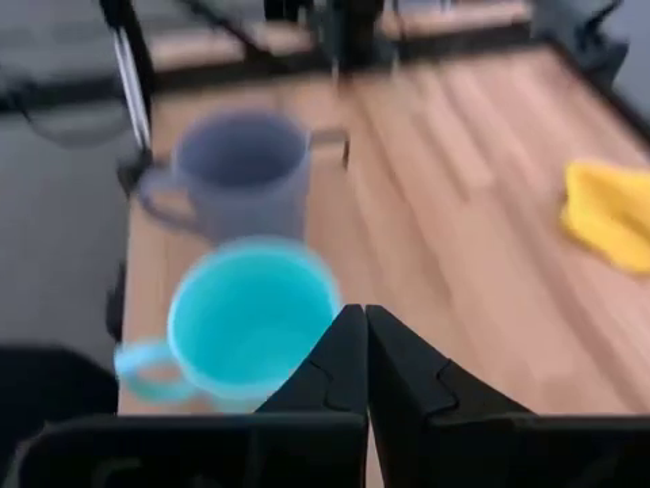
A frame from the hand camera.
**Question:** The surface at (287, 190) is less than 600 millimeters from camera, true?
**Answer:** Yes.

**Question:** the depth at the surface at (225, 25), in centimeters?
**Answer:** 68.3 centimeters.

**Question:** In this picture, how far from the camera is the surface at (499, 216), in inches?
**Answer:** 22.3 inches.

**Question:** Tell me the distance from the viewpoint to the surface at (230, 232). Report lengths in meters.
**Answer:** 0.298 meters.

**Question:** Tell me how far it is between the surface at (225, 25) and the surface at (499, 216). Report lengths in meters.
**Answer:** 0.498 meters.

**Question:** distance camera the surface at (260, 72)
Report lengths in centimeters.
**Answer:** 75.1 centimeters.

